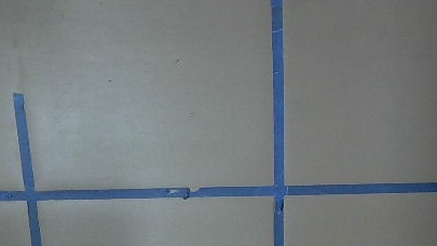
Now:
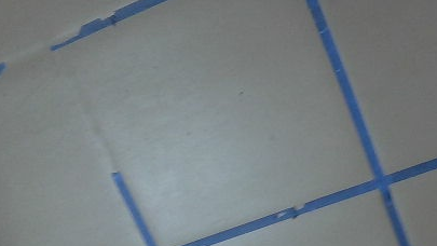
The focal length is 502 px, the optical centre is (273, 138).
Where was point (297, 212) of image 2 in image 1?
[189, 193]
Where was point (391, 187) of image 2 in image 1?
[285, 198]
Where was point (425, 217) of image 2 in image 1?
[307, 236]
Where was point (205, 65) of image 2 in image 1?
[152, 20]
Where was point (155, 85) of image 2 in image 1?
[94, 21]
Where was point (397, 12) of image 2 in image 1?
[347, 40]
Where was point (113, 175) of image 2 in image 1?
[15, 95]
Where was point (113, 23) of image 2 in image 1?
out of view
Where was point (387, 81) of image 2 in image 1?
[317, 99]
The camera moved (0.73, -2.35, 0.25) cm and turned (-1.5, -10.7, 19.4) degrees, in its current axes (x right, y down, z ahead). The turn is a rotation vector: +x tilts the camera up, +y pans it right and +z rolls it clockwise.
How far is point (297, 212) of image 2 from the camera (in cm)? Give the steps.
Same point in image 1: (189, 193)
Lens distortion: small
Corrected for the turn = (189, 193) rotated by (1.5, 10.7, -19.4) degrees = (302, 188)
Disparity in y = 188 - 212 = -24 px
Pixels from centre = 188 - 138 = 50 px
Depth = (focal length * move down - pixels from centre * move ahead) / disparity = (502 * (-2.35) - 50 * 0.25) / (-24) = (-1179.7 - 12.5) / (-24) = -1192.2 / (-24) = 49.7 cm
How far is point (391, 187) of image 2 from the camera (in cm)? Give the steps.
Same point in image 1: (285, 198)
Lens distortion: small
Corrected for the turn = (285, 198) rotated by (1.5, 10.7, -19.4) degrees = (396, 163)
Disparity in y = 163 - 187 = -24 px
Pixels from centre = 163 - 138 = 25 px
Depth = (focal length * move down - pixels from centre * move ahead) / disparity = (502 * (-2.35) - 25 * 0.25) / (-24) = (-1179.7 - 6.25) / (-24) = -1185.95 / (-24) = 49.4 cm
